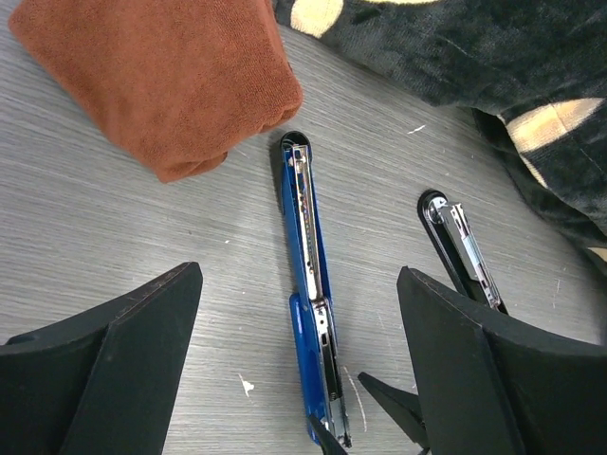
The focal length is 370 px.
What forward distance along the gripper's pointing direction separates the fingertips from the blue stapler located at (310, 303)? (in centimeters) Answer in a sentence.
Along the gripper's pointing direction, the blue stapler located at (310, 303) lies ahead of the fingertips by 6.8 cm.
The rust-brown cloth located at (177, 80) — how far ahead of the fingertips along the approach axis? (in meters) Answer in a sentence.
Measured along the approach axis, the fingertips are short of the rust-brown cloth located at (177, 80) by 0.127 m.
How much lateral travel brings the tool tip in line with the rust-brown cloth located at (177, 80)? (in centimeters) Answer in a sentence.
The arm's lateral step to align the jaws with the rust-brown cloth located at (177, 80) is 7.4 cm to the left.
